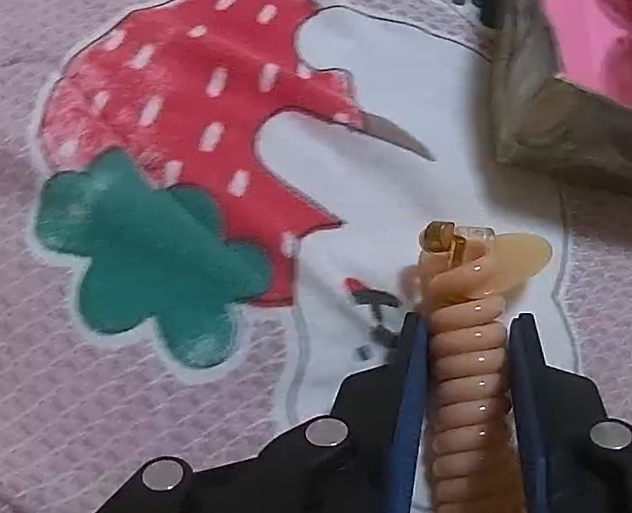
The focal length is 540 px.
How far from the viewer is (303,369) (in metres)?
0.11

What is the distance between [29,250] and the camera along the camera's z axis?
0.370ft

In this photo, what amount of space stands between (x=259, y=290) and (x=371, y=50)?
0.08 meters

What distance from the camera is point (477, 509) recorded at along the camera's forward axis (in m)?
0.10

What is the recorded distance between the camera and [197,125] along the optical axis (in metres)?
0.13

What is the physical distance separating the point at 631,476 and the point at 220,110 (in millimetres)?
123

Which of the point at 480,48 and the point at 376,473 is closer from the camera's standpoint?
the point at 376,473

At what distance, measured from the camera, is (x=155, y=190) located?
0.403 ft

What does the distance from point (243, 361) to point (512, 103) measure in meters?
0.10

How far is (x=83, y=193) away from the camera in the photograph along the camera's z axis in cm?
11.8

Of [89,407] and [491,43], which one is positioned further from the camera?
[491,43]

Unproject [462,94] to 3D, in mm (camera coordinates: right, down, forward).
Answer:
(43, -49, 152)

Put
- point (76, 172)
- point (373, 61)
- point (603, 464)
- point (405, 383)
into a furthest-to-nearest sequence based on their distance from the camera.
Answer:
point (373, 61) → point (76, 172) → point (405, 383) → point (603, 464)

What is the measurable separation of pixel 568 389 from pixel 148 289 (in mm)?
88

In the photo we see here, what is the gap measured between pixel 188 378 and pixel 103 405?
0.02 m

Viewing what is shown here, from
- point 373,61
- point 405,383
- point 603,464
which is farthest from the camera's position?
point 373,61

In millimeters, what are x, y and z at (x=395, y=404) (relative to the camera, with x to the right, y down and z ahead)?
(13, 26, 91)

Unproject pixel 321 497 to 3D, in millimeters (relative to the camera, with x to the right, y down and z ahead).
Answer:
(-1, 36, 74)

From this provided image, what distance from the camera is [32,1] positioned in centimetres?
14.0

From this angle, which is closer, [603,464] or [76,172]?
[603,464]

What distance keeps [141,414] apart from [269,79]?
92 mm

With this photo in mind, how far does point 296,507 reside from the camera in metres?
0.07

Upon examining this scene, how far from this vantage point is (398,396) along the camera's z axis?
93 millimetres
